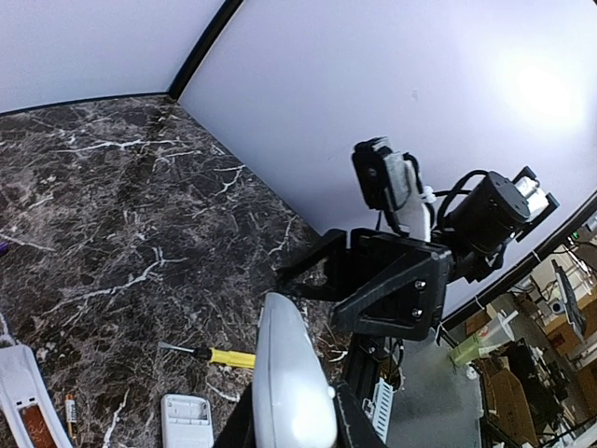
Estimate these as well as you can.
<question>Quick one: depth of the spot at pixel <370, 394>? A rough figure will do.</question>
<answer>approx. 19 inches</answer>
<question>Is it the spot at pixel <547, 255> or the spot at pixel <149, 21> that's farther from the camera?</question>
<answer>the spot at pixel <547, 255></answer>
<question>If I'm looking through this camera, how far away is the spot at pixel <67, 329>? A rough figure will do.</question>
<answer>approx. 11 inches</answer>
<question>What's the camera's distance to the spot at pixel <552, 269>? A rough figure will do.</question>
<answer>approx. 24 inches</answer>
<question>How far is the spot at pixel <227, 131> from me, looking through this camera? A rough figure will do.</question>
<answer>approx. 33 inches</answer>
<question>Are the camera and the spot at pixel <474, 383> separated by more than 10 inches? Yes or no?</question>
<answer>yes</answer>
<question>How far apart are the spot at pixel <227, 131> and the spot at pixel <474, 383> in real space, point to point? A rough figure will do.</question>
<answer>approx. 41 inches</answer>
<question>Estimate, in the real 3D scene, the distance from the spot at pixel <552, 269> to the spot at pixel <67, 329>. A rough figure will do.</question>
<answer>approx. 37 inches</answer>
